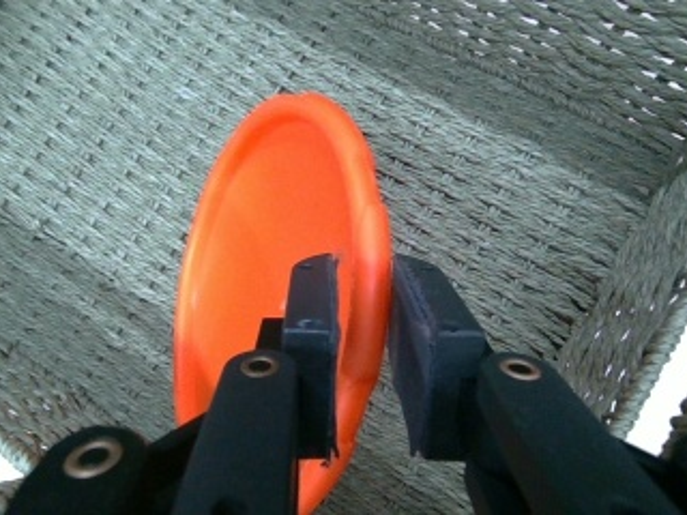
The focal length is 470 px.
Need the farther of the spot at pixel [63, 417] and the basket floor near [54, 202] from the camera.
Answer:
The basket floor near [54, 202]
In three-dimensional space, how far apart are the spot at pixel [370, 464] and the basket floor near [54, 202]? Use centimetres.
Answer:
21.2 centimetres
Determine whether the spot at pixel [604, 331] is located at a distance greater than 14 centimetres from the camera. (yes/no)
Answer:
Yes
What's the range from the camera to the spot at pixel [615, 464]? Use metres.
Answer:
0.052 metres
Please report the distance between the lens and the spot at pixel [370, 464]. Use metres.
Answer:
0.213 metres
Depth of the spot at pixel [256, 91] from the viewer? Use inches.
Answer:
9.8 inches
